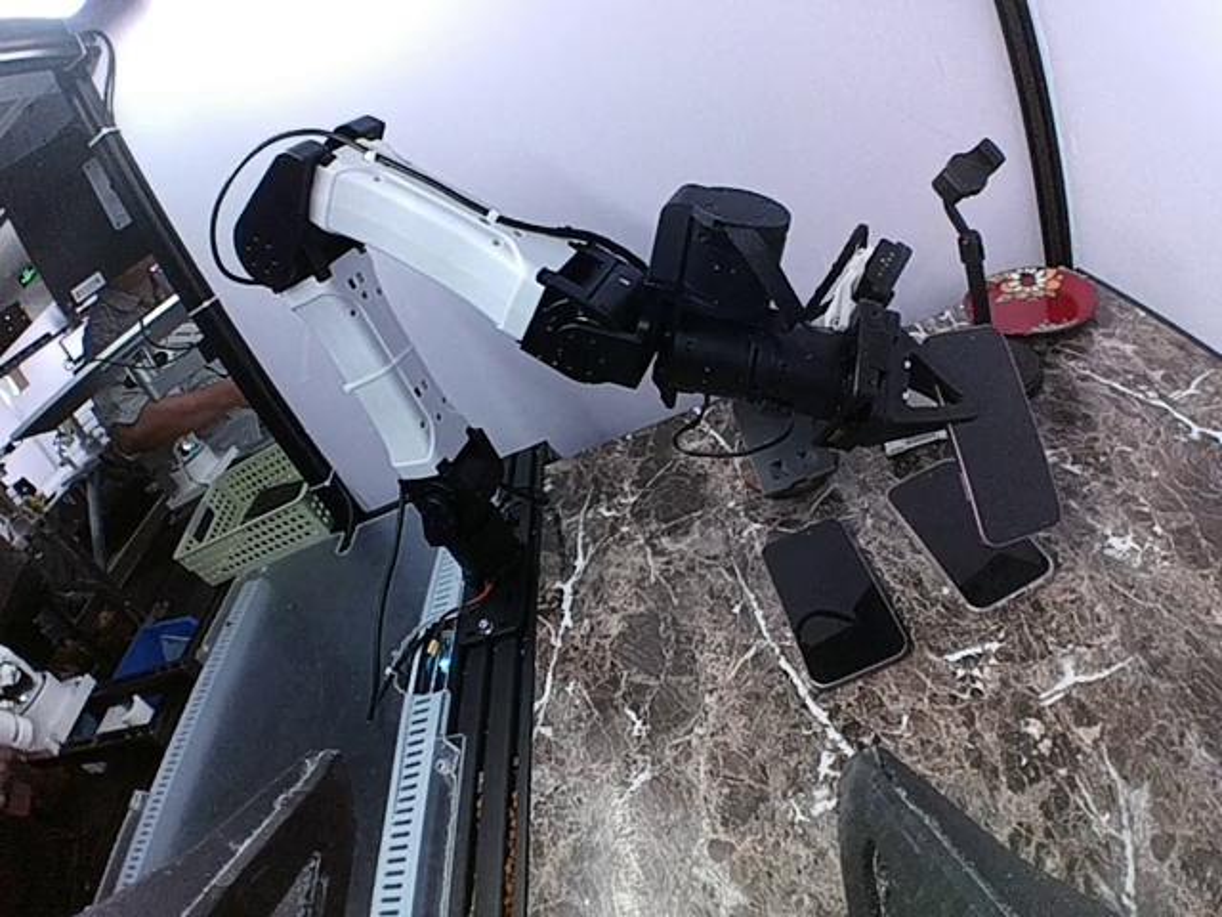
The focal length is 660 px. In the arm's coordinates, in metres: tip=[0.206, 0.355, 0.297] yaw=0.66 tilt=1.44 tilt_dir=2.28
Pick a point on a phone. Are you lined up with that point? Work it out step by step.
Phone: at (850, 635)
Where the gripper would land if lowered straight down: below the image
Offset right in the image ≈ 0.073 m
Offset up in the image ≈ 0.228 m
Image right, in the arm's axes = (cos(yaw), sin(yaw)) = (cos(0.66), sin(0.66)) = (0.790, 0.613)
Image up, in the arm's axes = (-sin(yaw), cos(yaw)) = (-0.613, 0.790)
Move = offset right · image right + offset up · image up = 0.073 · (0.790, 0.613) + 0.228 · (-0.613, 0.790) = (-0.082, 0.225) m
New position = tip + move = (0.206, 0.355) + (-0.082, 0.225) = (0.124, 0.580) m
Length of the move = √((-0.082)² + 0.225²) = 0.239 m
Lined up (within 0.02 m)? 0.239 ≥ 0.02, so no
